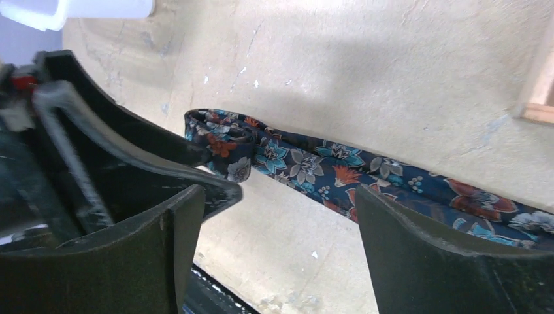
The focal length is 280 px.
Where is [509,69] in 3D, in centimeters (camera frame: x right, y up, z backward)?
(13.1, 5.3, -16.1)

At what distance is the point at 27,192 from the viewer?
12.2 cm

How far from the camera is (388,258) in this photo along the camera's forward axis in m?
0.10

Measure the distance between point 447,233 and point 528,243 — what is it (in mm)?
115

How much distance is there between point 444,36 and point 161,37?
1.019ft

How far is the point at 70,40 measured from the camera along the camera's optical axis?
496mm

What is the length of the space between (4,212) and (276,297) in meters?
0.23

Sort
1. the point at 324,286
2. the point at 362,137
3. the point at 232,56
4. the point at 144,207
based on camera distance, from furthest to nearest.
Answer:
1. the point at 232,56
2. the point at 324,286
3. the point at 362,137
4. the point at 144,207

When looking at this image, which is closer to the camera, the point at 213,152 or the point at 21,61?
the point at 213,152

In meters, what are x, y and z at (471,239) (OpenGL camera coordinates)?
(0.053, -0.022, -0.079)

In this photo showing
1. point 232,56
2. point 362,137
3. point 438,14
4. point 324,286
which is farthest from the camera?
point 232,56

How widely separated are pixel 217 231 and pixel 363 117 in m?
0.21

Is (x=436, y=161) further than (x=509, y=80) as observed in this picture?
Yes

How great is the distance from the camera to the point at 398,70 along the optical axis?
0.640ft

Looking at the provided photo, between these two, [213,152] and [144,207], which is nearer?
[144,207]

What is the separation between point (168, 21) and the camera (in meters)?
0.33

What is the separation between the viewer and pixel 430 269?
0.248 feet

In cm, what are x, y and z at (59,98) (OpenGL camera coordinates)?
(-8.1, 2.3, -10.2)

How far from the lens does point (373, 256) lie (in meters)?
0.12

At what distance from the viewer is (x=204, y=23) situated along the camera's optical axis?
299 millimetres

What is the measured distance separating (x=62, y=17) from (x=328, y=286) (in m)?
0.34

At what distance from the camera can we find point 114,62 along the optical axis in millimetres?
416
